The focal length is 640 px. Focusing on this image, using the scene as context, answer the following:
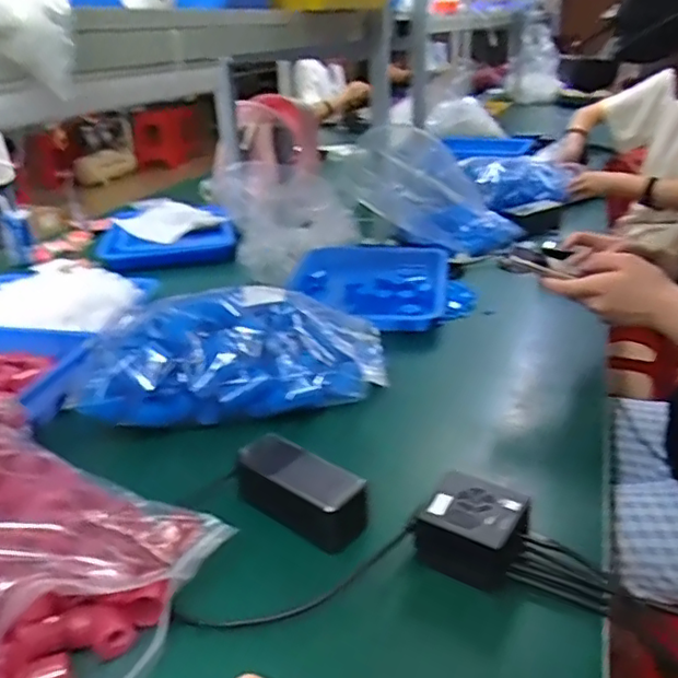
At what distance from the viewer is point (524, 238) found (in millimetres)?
1394

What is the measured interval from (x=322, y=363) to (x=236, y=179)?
2.629ft

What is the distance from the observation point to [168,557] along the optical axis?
509 mm

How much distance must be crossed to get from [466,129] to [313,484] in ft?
8.175

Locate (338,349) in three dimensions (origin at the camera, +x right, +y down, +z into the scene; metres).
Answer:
(-0.001, 0.012, 0.776)

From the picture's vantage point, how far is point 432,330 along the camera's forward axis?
98.1 centimetres

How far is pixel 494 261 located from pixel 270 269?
43.7 centimetres

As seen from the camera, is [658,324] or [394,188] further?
[394,188]

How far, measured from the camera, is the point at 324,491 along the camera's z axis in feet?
1.907

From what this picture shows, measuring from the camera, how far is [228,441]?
2.532 ft

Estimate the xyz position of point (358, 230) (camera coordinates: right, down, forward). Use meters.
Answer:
(0.043, -0.244, 1.445)

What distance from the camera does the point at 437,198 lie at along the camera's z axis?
1.383 m

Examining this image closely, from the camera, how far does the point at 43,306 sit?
107.4 centimetres

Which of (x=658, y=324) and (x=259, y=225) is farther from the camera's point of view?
(x=259, y=225)

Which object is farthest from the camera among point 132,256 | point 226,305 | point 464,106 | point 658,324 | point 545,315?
point 464,106

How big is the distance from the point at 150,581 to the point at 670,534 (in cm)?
64.5

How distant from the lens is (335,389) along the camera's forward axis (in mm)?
768

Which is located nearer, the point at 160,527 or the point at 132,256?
the point at 160,527

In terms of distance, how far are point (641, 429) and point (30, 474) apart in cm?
91.4

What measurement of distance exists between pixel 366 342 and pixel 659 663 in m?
0.443

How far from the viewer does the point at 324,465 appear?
0.611 metres

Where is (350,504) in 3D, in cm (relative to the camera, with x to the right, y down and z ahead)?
(1.0, 14.9, 58.1)

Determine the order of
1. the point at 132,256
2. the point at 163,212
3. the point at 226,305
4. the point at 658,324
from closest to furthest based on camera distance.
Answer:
the point at 658,324
the point at 226,305
the point at 132,256
the point at 163,212
